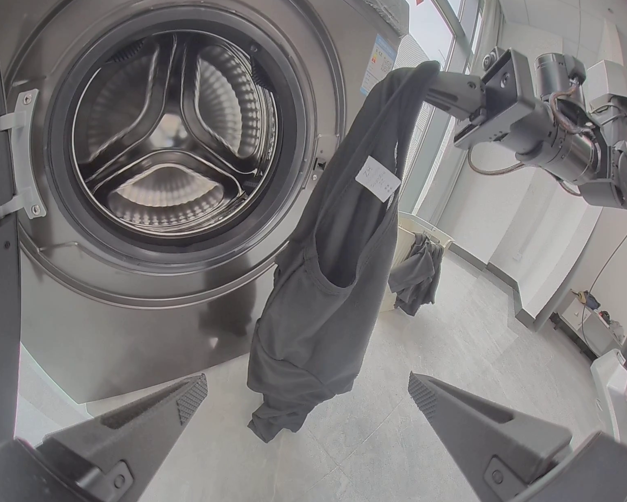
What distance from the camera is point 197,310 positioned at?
12.52 inches

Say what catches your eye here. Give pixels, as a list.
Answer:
- basket (409, 227)

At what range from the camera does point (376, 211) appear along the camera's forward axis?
0.542 feet

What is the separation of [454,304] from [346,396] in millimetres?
957

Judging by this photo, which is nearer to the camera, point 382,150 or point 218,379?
point 382,150

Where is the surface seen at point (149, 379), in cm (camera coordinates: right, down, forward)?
(-33.2, 25.3, 30.6)

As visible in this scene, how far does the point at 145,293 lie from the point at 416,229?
3.395ft

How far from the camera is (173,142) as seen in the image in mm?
393

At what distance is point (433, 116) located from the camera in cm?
156.3

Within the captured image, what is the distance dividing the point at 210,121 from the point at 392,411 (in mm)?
859

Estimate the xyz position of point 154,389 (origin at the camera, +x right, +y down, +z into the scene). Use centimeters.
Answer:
(-34.1, 29.0, 32.3)

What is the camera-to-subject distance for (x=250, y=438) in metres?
0.314

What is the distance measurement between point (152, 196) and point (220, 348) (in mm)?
389

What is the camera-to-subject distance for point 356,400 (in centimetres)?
45.5

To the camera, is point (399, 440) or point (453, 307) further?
point (453, 307)

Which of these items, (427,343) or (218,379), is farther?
(427,343)

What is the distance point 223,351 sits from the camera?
1.355ft

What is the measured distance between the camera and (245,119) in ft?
1.594
